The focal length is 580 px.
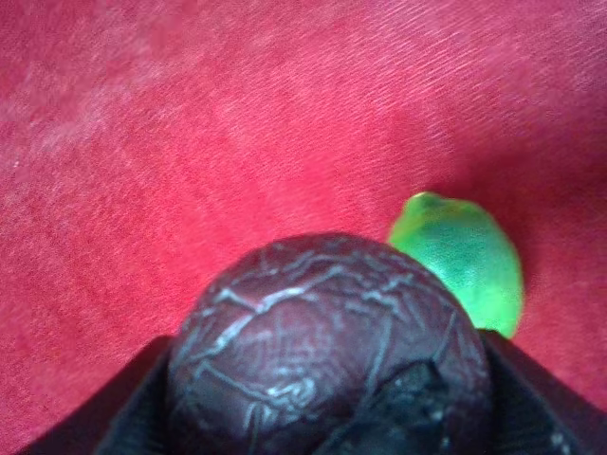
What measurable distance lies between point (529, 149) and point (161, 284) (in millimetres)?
211

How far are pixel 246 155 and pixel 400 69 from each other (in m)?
0.09

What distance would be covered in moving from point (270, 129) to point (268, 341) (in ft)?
0.76

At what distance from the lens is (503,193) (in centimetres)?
30.3

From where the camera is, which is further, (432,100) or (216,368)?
(432,100)

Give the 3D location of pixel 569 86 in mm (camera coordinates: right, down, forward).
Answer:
(134, -69, 293)

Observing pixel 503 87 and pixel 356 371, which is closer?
pixel 356 371

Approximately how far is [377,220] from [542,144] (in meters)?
0.09

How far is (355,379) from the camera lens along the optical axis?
3.34 inches

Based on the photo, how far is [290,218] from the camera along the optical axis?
12.35 inches

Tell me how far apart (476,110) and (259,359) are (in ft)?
0.80

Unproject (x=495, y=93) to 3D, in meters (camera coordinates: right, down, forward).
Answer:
(0.099, -0.066, 0.296)

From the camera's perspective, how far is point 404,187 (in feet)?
1.00

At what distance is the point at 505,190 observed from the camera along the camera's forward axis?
0.30 meters

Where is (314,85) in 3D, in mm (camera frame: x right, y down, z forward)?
(7, -72, 301)

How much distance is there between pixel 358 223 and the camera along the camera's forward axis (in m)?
0.31

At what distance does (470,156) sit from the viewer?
11.86 inches

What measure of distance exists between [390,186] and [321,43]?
0.269ft

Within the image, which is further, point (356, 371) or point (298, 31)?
point (298, 31)

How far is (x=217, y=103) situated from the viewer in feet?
1.00

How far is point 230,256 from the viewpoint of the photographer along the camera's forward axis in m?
0.32
